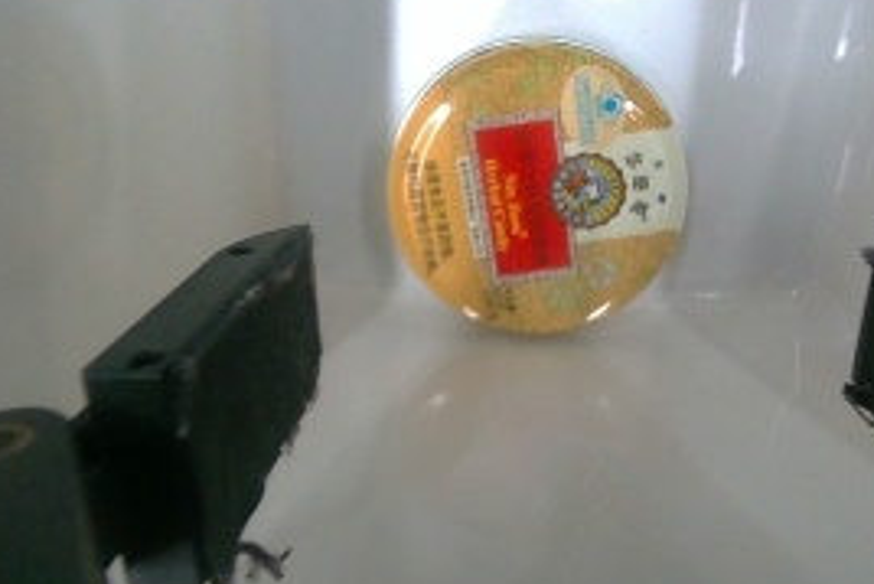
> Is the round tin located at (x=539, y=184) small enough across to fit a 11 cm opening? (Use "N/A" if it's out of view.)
yes
